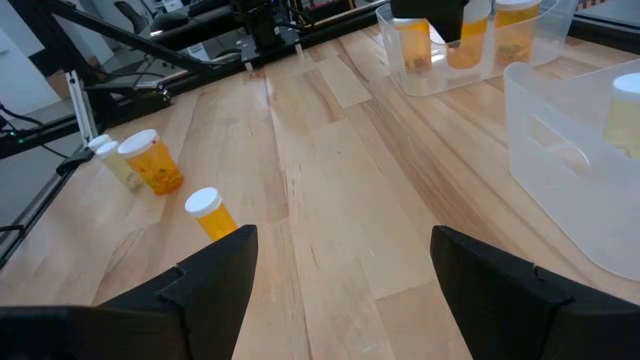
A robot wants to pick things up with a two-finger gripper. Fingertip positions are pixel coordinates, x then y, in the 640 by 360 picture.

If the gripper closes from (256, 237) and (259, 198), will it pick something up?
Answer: No

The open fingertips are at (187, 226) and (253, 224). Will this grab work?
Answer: Yes

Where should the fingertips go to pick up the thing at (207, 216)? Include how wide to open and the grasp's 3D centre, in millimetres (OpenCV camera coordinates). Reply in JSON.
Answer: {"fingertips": [[192, 243], [244, 208]], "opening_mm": 47, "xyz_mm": [-79, 35, 258]}

